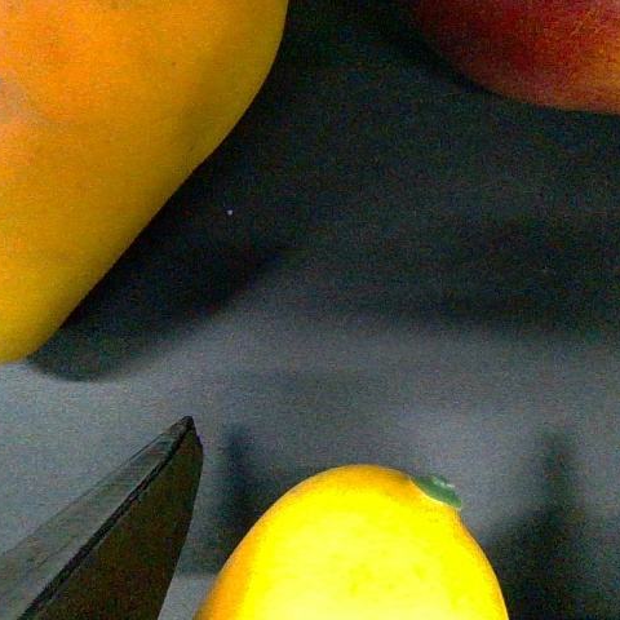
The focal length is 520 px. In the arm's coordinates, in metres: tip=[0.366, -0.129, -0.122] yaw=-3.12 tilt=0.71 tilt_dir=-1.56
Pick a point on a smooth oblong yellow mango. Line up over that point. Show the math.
Smooth oblong yellow mango: pixel (358, 556)
Spot straight below the gripper: (391, 428)
Gap right in the picture ≈ -0.007 m
Gap up in the picture ≈ -0.018 m
Picture right, in the arm's axes = (cos(yaw), sin(yaw)) = (cos(-3.12), sin(-3.12)) = (-1.000, -0.022)
Picture up, in the arm's axes = (-sin(yaw), cos(yaw)) = (0.022, -1.000)
Move = gap right × picture right + gap up × picture up = -0.007 × (-1.000, -0.022) + (-0.018) × (0.022, -1.000) = (0.007, 0.018) m
Goal = tip + move = (0.366, -0.129) + (0.007, 0.018) = (0.373, -0.111) m
Distance to move = √(0.007² + 0.018²) = 0.019 m
Lined up already (within 0.02 m)? 0.019 < 0.02, so yes
